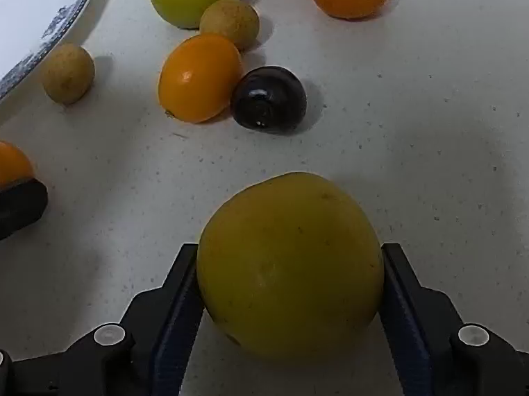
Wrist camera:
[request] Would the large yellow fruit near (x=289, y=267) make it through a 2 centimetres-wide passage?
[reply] no
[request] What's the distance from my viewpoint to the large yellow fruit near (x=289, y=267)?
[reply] 8.9 centimetres
